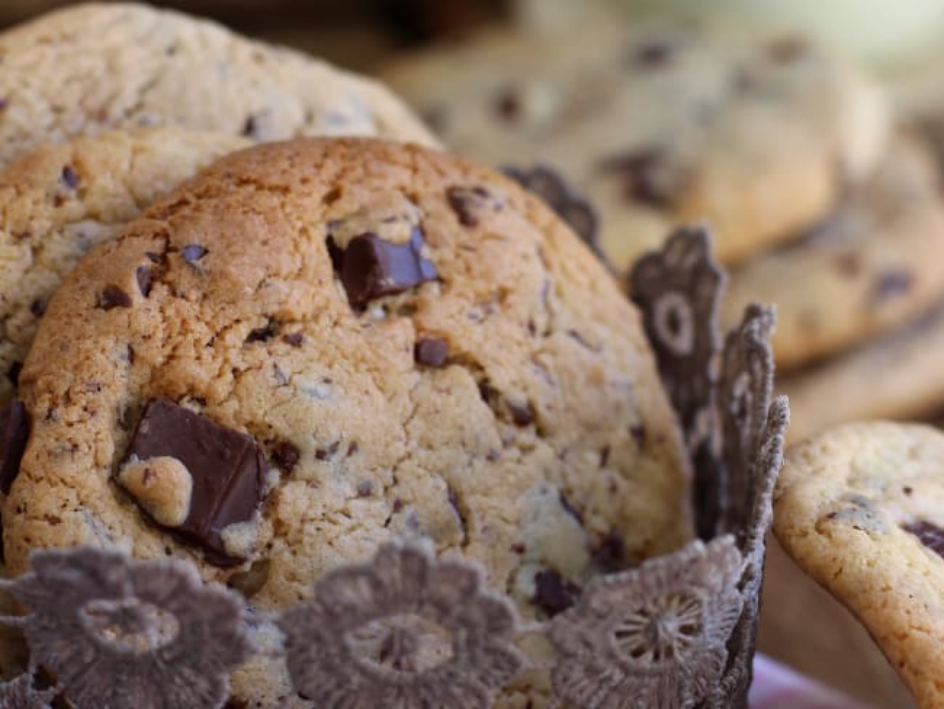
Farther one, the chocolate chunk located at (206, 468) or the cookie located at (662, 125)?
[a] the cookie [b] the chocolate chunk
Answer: a
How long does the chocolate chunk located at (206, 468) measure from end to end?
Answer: 0.017 meters
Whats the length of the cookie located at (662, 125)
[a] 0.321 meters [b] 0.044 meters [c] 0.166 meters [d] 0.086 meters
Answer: d
